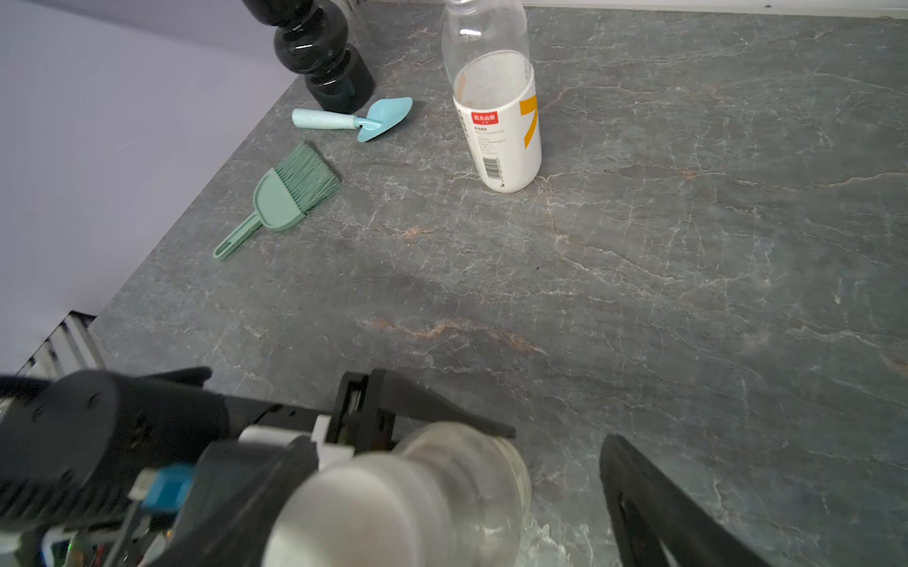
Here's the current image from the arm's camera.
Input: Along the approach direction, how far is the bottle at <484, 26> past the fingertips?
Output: Approx. 7.7 in.
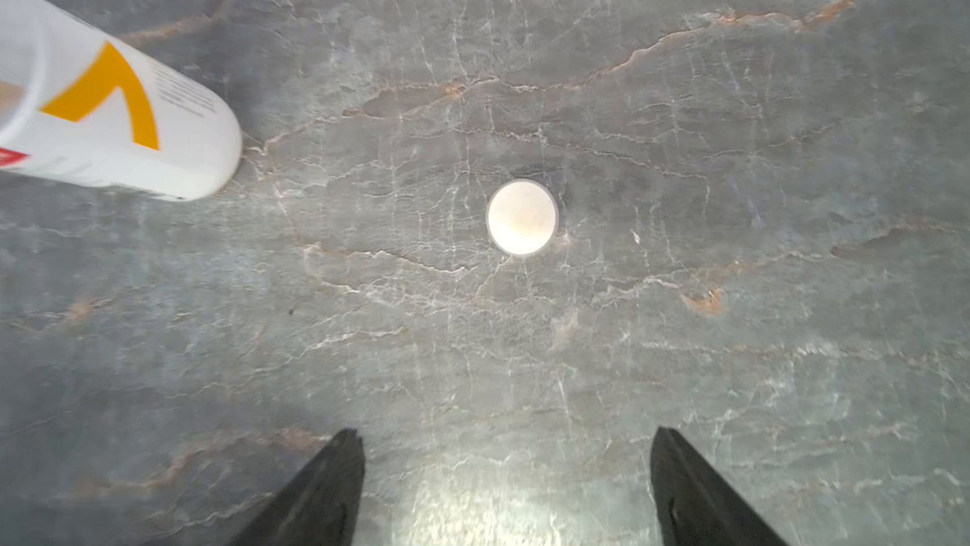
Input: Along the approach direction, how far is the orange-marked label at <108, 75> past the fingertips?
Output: Approx. 4.3 in.
